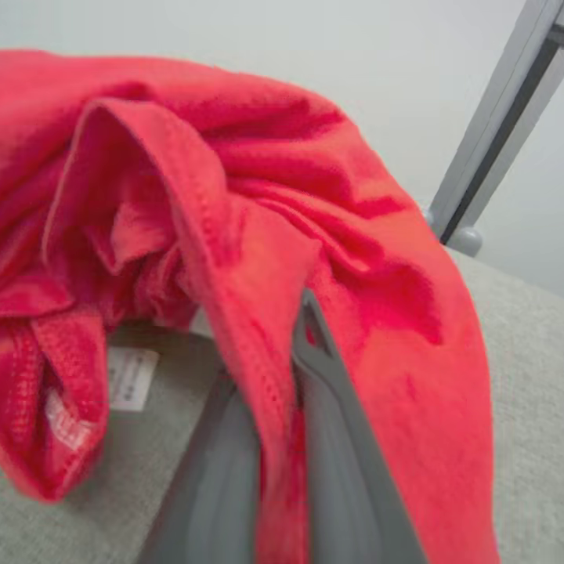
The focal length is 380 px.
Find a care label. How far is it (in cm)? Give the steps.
Pixel: (130, 361)
Opposite edges: (130, 410), (133, 348)
Span in pixels = sqrt((133 - 130)^2 + (410 - 348)^2) = 62 px
True span ≈ 2.5 cm
Depth = focal length * true span / span in pixels = 380 * 2.5 / 62 = 15.3 cm
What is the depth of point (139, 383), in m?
0.146
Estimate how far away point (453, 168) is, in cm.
49.6
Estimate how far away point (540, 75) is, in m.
0.407
